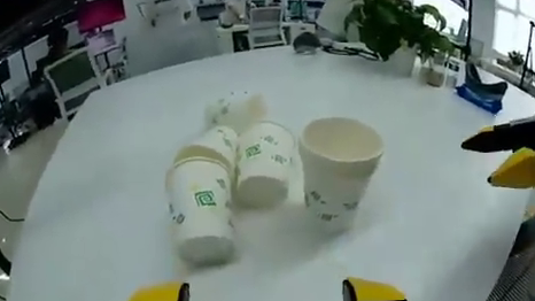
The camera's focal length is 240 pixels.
Operator: Which is further off, the paper cups seen at (260,169) or the upright cup seen at (340,169)?
Robot: the paper cups
Operator: How far would I have to move to get from the paper cups seen at (260,169) to the white table seen at (441,229) in a straight line?
Robot: about 22.1 centimeters
Operator: how long the upright cup seen at (340,169) in real life
Robot: about 11.1 centimeters
Operator: Please report the distance between the lens and the white table seen at (441,229).
Robot: about 22.0 centimeters
Operator: Let me know the depth of the tipped cups seen at (202,207).
Robot: about 20.0 centimeters
